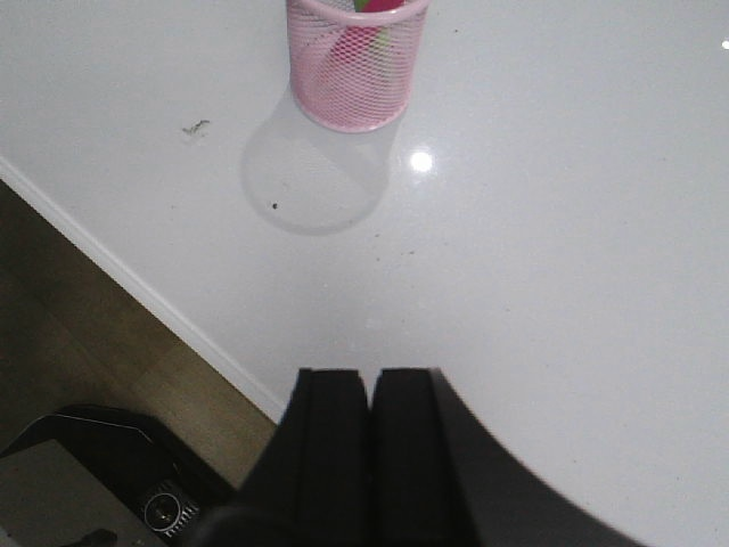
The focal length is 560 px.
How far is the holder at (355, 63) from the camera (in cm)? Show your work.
Real size ≈ 7.3 cm
Edges: (291, 66), (414, 66)
Size in pixels = 414 − 291 = 123 px
Depth = focal length × real size ÷ size in pixels = 560 × 7.3 ÷ 123 = 33.2 cm
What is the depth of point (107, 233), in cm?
32.9
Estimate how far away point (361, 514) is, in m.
0.075
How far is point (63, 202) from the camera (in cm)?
33.5
